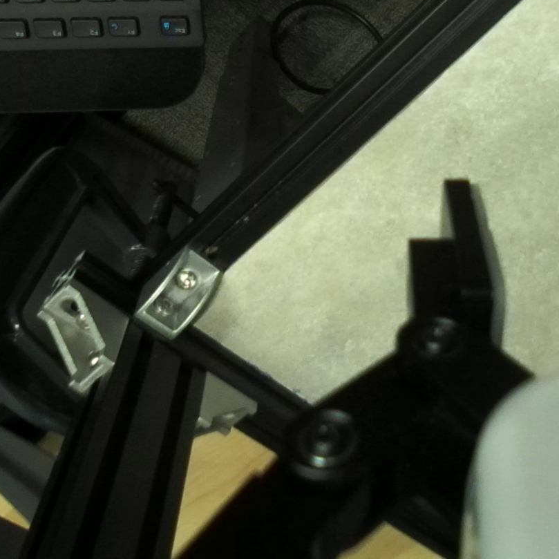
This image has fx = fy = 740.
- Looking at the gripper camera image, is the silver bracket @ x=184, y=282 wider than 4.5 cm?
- no
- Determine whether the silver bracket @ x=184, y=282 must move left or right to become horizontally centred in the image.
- right
